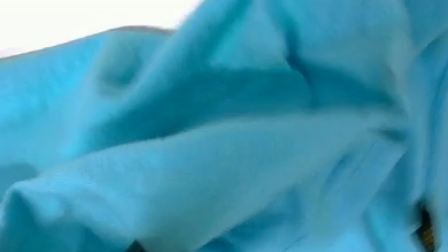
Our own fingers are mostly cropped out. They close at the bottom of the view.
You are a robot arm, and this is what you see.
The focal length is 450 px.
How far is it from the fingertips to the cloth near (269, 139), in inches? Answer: 2.1 in in a straight line.
